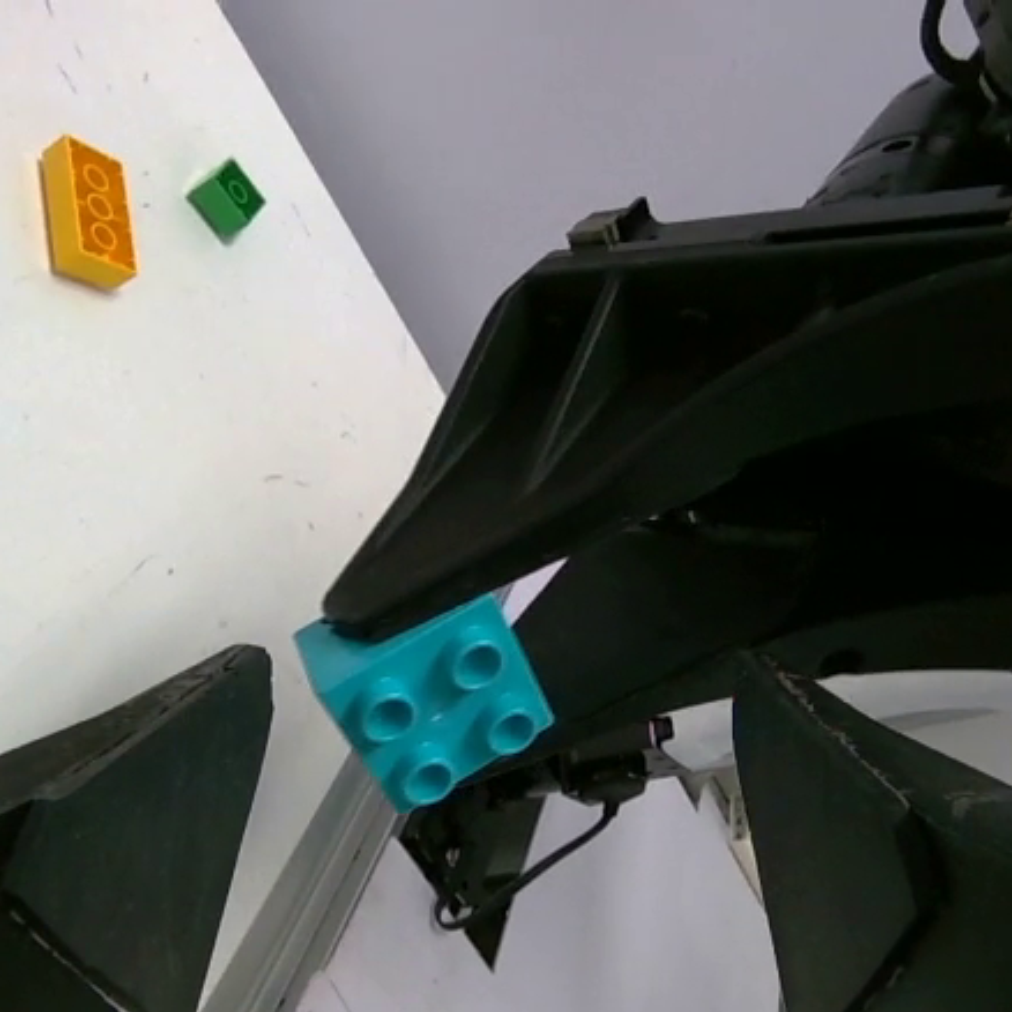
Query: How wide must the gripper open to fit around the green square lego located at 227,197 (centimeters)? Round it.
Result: Approximately 3 cm.
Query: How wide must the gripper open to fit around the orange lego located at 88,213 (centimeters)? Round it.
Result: Approximately 4 cm.
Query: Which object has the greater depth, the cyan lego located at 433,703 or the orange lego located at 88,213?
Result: The orange lego is the farther one.
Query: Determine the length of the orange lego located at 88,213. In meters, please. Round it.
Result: I'd guess 0.07 m.
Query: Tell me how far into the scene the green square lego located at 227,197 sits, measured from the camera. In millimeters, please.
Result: 524 mm.
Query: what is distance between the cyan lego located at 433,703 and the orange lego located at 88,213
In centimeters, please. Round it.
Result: Estimated: 40 cm.
